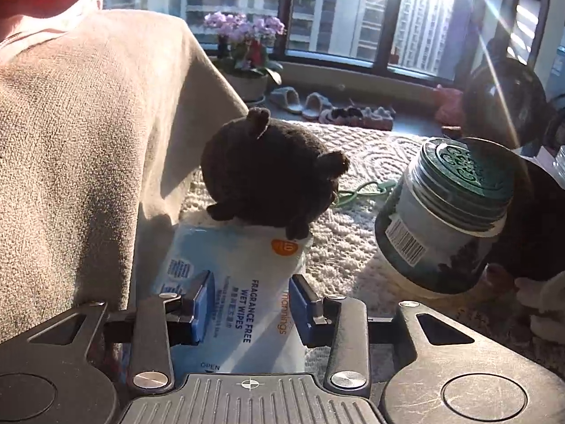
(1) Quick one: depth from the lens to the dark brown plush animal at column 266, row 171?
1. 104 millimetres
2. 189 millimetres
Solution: 2.
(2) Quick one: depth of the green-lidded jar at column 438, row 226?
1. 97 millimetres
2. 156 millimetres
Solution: 2.
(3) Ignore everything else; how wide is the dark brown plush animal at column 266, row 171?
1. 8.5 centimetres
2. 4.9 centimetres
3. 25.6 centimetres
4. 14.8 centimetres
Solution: 1.
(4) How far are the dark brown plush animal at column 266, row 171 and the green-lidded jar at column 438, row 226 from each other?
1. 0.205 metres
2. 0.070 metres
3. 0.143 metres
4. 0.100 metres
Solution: 4.
